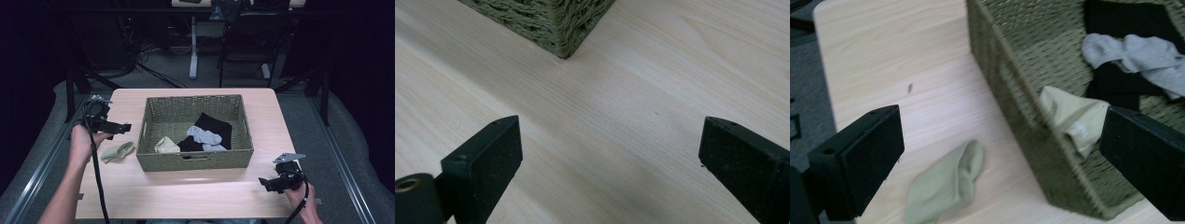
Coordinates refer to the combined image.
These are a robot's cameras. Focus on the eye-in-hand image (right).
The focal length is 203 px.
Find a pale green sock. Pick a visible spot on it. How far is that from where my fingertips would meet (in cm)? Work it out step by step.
Where the fingertips would meet: at (1005, 115), depth ~ 11.2 cm
Pale green sock: at (945, 184), depth ~ 24.5 cm
Forward = object depth - fingertip depth = 24.5 - 11.2 = 13.3 cm
Right of the fingertips ~ -6.0 cm
Down from the fingertips ~ 8.5 cm
Distance = sqrt(forward**2 + right**2 + down**2) = sqrt(13.3**2 + (-6.0)**2 + 8.5**2) = 16.9 cm
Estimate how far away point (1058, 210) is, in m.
0.254
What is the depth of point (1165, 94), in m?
0.304
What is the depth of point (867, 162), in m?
0.067
